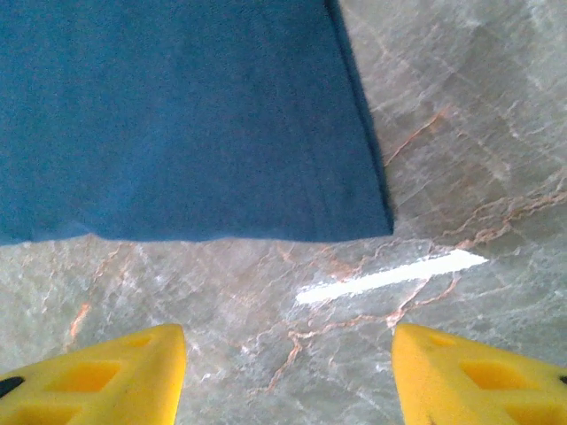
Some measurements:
<question>Depth of the spot at pixel (501, 294) from the viewer? Report lengths in cm. Round it. Say it as you would aloud.</question>
<answer>eleven centimetres</answer>
<question>Camera-to-spot at pixel (398, 49) range? Report lengths in cm. Round it. Say it as you would aloud.</question>
<answer>ten centimetres</answer>
<question>From this vantage point, how far off is the spot at pixel (133, 382)? Report lengths in cm. Round it. Say it as you would aloud.</question>
<answer>six centimetres</answer>
<question>Does the spot at pixel (113, 156) or the spot at pixel (397, 96) sit farther from the camera?</question>
<answer>the spot at pixel (113, 156)</answer>
<question>What depth does the camera see the spot at pixel (342, 243) at? Report lengths in cm. Round it. Say it as you would aloud.</question>
<answer>thirteen centimetres</answer>
